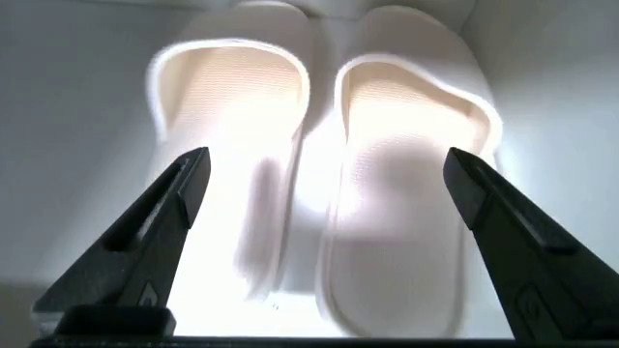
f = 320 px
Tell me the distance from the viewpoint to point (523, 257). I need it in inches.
3.1 in.
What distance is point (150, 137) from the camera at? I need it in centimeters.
Close to 19.7 cm.
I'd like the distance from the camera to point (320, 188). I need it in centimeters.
Depth: 16.9 cm.
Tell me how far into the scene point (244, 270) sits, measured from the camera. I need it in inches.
About 5.7 in.
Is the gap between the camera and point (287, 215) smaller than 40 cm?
yes
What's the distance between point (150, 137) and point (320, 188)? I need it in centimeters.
approx 11.3 cm
